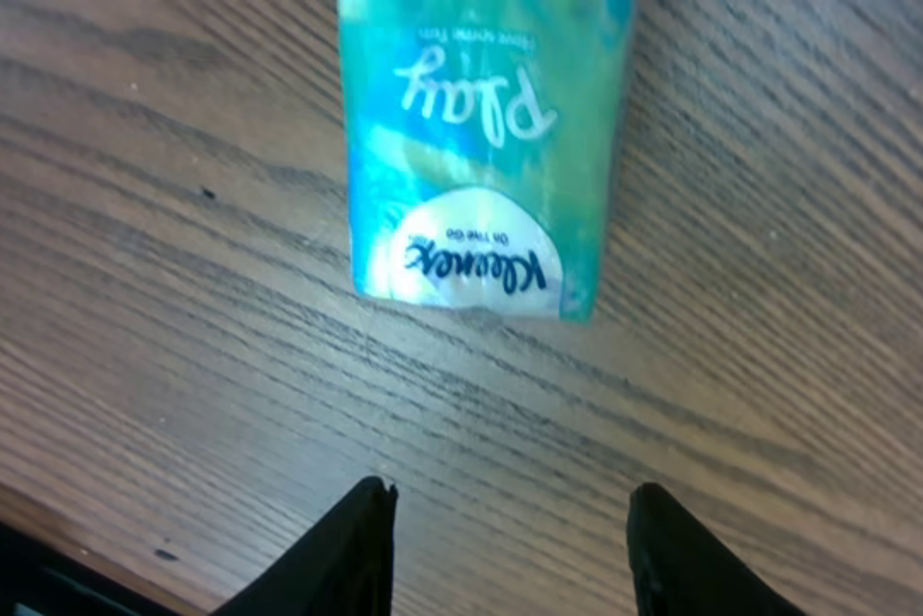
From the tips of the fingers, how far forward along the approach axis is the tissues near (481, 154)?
0.03 metres
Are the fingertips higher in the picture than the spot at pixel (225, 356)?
No
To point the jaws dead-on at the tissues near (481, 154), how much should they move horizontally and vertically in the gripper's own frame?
Left by 0.01 metres, up by 0.05 metres
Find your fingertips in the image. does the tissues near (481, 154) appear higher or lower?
Higher
